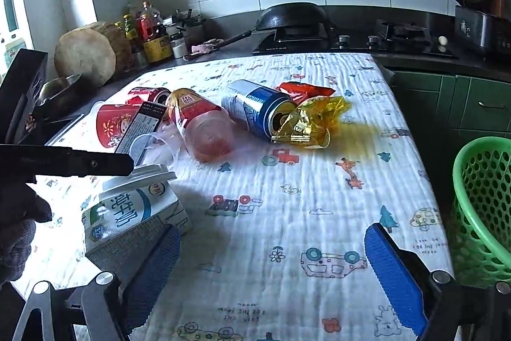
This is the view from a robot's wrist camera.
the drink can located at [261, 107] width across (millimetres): 58
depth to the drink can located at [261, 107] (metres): 0.304
